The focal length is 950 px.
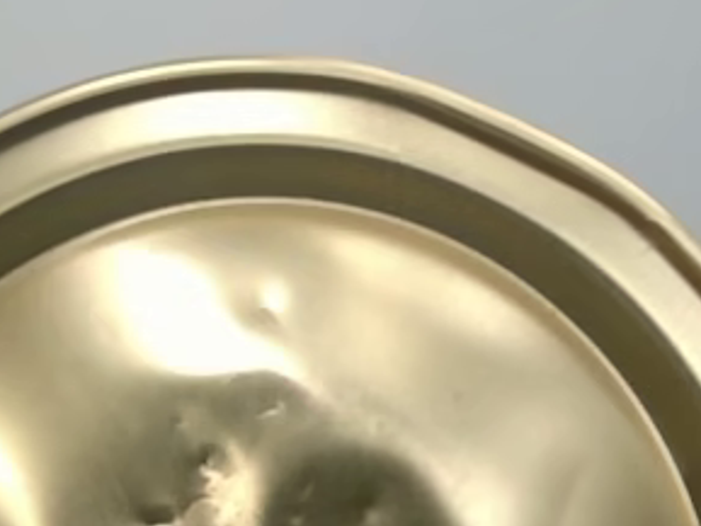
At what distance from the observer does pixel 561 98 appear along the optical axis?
0.998ft

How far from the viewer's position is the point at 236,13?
1.049 feet

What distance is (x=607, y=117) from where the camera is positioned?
0.988 feet

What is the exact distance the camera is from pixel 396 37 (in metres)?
0.314

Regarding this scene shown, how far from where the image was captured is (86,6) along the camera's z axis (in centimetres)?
32.4

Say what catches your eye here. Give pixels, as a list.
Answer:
- gold lid [520,398]

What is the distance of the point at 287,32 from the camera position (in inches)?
12.47

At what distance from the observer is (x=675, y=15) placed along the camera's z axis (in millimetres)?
310
